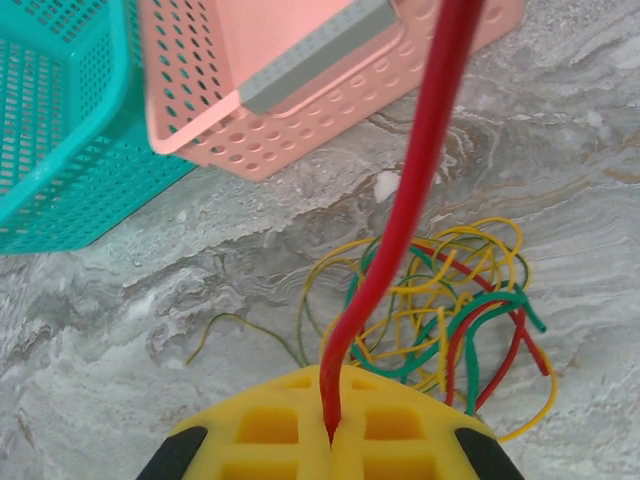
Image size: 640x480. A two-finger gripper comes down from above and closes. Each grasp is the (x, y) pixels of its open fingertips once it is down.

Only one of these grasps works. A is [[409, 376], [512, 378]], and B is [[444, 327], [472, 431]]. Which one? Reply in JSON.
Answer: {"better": "A", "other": "finger_hits_object"}

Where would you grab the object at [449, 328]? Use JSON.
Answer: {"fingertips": [[410, 390], [540, 268]]}

